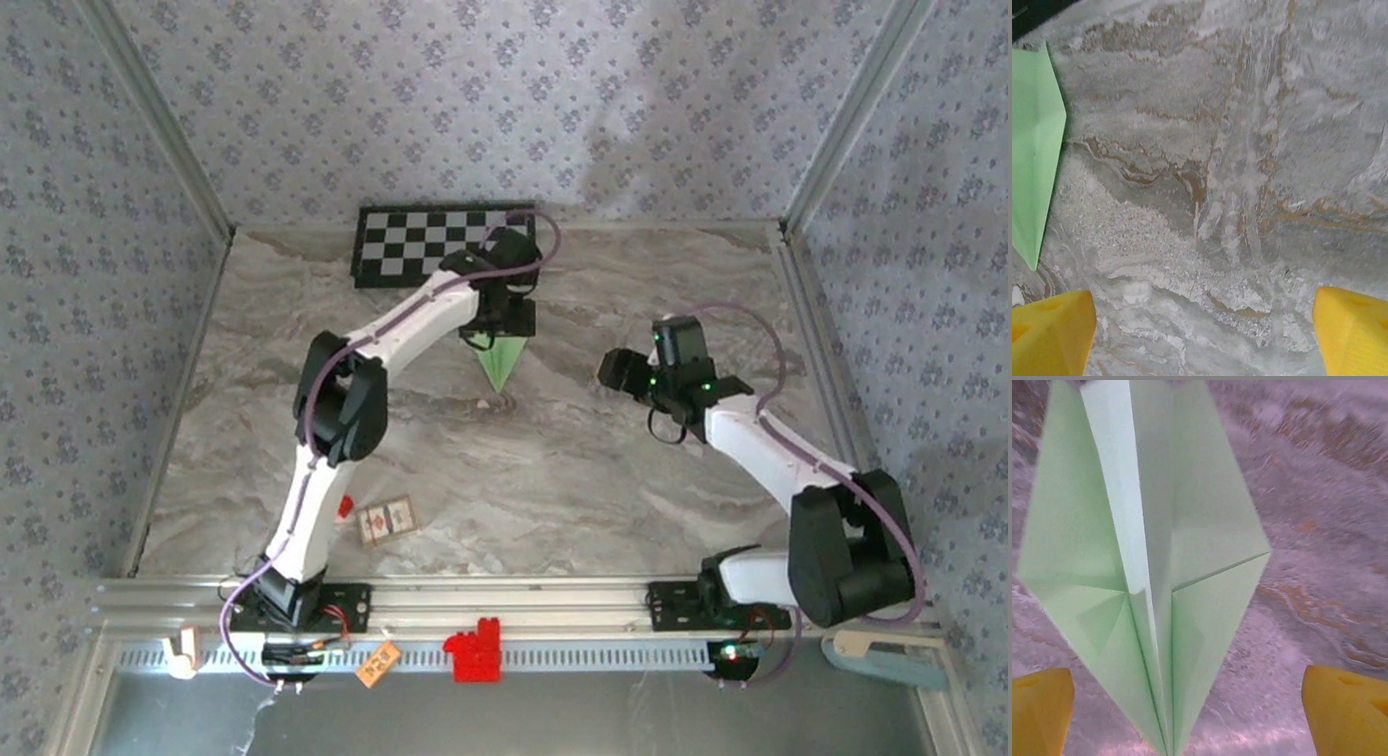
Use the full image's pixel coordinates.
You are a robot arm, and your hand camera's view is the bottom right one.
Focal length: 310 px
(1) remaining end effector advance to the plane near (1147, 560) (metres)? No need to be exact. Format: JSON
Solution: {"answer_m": 0.05}
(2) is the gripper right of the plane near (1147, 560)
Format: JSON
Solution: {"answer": true}
